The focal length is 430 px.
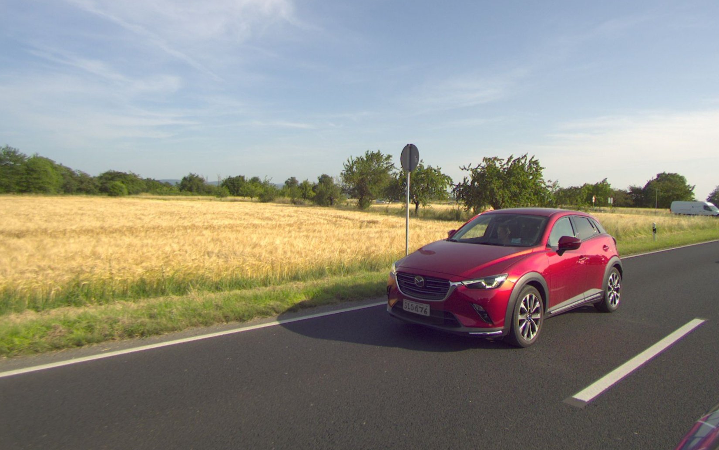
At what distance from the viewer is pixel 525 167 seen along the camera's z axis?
3444 centimetres

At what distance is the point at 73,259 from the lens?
8832mm

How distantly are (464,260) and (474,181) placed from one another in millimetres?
32537

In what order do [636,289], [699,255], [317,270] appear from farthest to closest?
[699,255] → [317,270] → [636,289]

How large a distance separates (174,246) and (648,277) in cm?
1149

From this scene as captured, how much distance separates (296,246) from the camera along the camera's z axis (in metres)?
12.5

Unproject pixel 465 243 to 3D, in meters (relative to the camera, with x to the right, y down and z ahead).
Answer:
(1.38, 0.23, 5.61)

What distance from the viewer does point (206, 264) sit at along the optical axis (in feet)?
31.6

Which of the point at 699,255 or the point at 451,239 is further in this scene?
the point at 699,255

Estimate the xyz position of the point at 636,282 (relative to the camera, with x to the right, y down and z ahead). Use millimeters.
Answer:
(5657, 1121, 8815)

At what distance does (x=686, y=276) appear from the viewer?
31.1 feet

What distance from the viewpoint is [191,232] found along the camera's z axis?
1598cm

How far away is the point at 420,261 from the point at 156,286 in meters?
5.67

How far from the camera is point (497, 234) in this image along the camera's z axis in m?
7.03

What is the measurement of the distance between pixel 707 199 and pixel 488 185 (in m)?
51.8

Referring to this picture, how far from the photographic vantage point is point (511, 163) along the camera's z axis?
33863 mm

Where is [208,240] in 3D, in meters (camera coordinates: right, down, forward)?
(-4.55, 0.44, 13.13)

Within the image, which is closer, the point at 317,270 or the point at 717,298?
the point at 717,298

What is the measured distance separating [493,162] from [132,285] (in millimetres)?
31467

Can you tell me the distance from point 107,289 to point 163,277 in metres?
1.02

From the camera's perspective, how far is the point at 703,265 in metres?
11.5

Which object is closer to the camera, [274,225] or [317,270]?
[317,270]

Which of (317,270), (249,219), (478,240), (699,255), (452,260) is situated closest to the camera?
(452,260)
